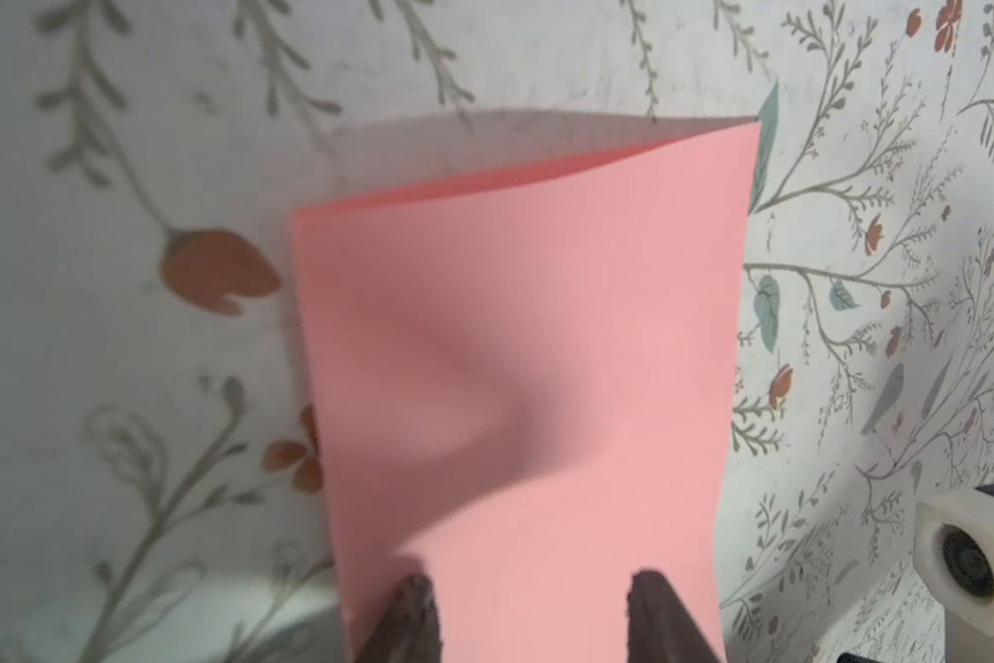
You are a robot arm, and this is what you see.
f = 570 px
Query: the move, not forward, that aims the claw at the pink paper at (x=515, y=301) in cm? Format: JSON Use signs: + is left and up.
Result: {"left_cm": 0.3, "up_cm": 4.6}
